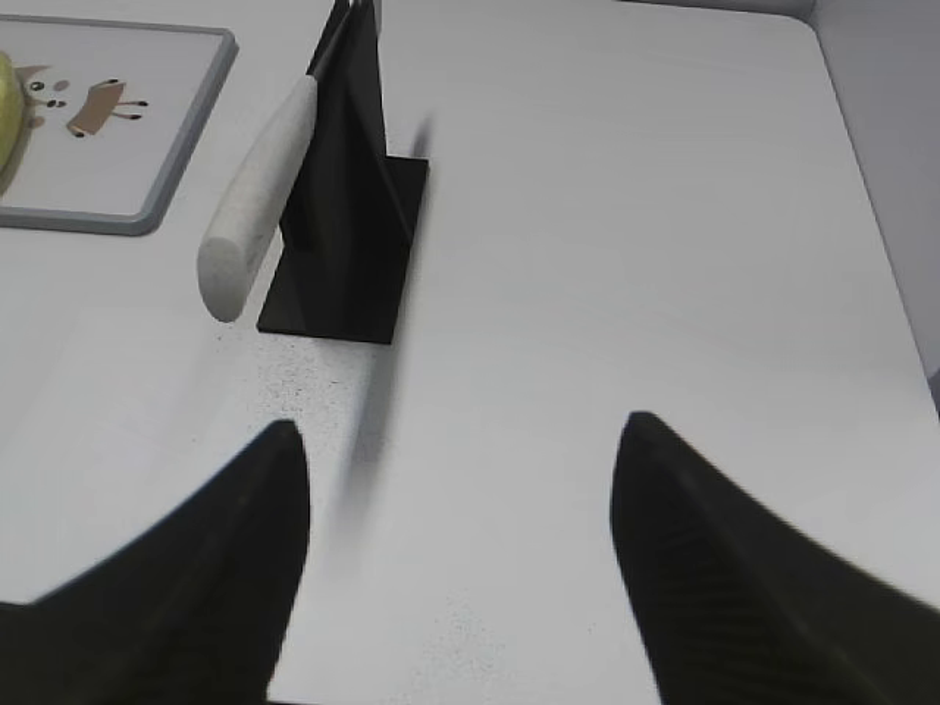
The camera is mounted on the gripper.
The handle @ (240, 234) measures 21 mm across.
